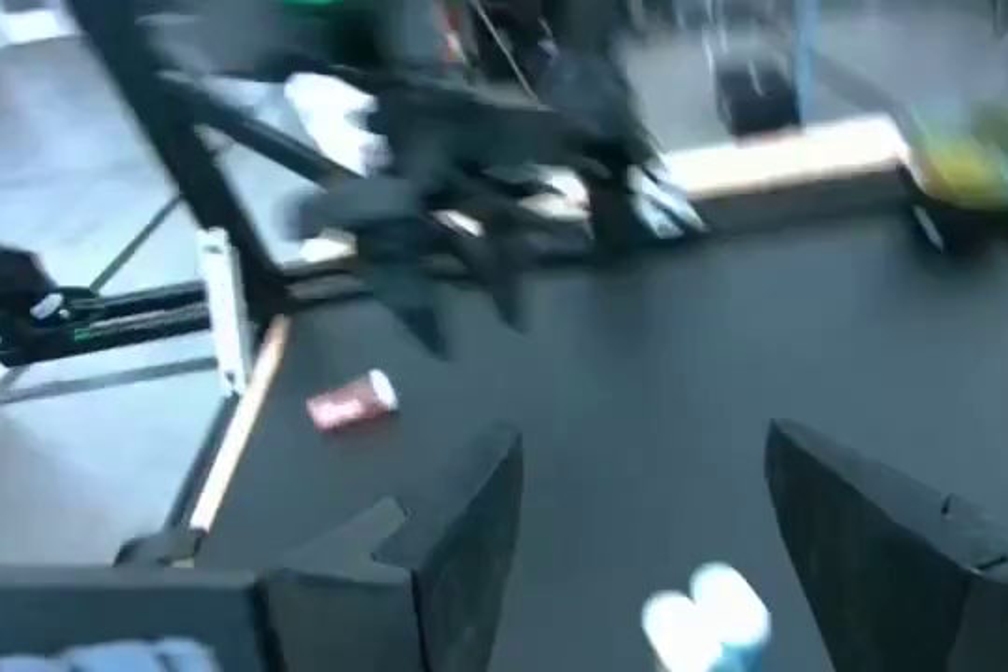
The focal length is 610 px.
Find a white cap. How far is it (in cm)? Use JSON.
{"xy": [734, 609], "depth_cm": 27.4}
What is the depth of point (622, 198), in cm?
58.7
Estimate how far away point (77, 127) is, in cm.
399.7
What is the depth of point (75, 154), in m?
3.674
